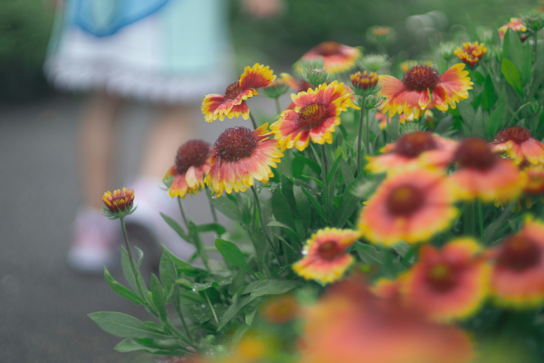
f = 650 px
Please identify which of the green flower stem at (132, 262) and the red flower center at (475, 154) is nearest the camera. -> The red flower center
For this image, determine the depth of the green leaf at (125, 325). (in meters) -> 0.620 meters
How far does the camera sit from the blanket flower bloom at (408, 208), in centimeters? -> 41.6 centimeters
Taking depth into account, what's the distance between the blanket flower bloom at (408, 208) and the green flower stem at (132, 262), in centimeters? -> 28.7 centimeters
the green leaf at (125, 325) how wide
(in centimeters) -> 2.2 centimeters
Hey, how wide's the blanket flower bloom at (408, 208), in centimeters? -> 6.3 centimeters
